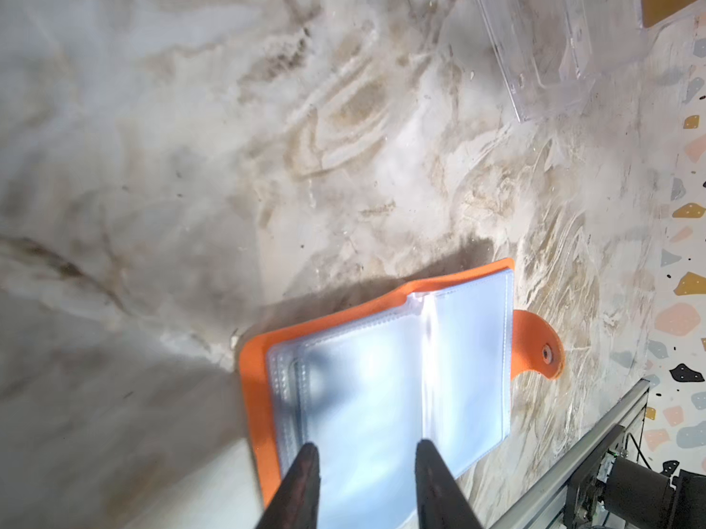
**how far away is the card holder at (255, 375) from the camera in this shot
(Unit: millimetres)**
100 millimetres

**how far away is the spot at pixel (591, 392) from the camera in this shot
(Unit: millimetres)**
341 millimetres

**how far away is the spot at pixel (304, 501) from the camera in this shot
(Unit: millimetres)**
71 millimetres

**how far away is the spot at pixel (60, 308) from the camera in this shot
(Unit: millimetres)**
75 millimetres

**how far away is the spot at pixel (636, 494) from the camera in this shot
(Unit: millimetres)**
329 millimetres

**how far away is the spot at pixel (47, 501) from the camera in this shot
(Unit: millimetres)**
76 millimetres

